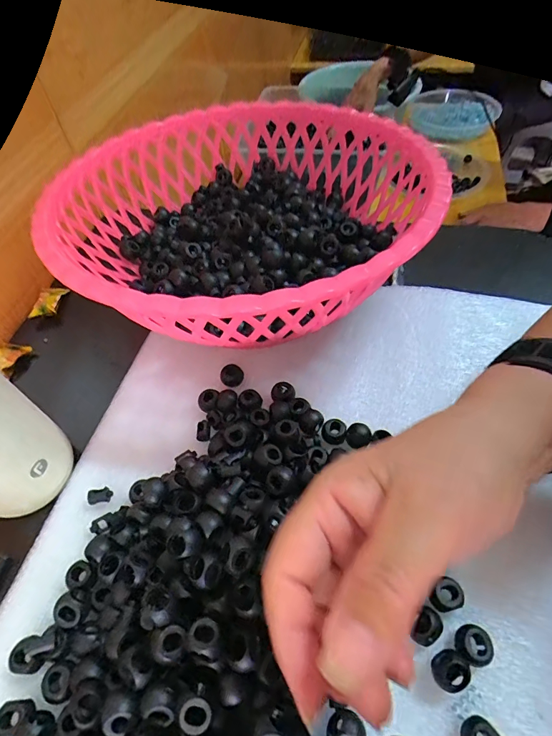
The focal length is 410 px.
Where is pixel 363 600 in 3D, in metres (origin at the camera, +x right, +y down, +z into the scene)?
(0.027, 0.073, 0.127)

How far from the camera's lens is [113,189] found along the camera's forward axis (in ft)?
1.256

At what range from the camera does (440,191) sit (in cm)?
28.3

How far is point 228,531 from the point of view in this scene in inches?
8.59

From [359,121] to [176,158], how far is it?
0.185 meters

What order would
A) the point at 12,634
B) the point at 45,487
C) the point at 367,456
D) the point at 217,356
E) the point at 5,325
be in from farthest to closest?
1. the point at 5,325
2. the point at 217,356
3. the point at 45,487
4. the point at 12,634
5. the point at 367,456

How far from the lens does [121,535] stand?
241mm

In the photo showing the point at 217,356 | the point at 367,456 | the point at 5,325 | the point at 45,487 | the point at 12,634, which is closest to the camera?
the point at 367,456

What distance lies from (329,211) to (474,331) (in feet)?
0.543

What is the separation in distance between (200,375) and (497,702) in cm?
25.9

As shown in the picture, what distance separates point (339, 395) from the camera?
30.8 cm

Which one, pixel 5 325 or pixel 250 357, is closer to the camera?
pixel 250 357

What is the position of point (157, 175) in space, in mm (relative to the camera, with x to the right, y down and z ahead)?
(-121, -197, 416)

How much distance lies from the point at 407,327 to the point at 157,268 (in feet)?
0.730

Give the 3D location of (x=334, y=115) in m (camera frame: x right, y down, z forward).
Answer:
(0.059, -0.253, 0.407)

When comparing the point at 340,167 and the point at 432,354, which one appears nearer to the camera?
the point at 432,354

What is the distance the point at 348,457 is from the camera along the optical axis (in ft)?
0.557

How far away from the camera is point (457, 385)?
0.305m

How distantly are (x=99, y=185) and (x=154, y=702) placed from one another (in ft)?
1.256

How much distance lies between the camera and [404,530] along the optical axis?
0.439 feet

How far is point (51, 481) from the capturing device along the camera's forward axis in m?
0.269

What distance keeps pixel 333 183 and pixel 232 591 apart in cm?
36.8

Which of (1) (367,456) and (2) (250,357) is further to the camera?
(2) (250,357)
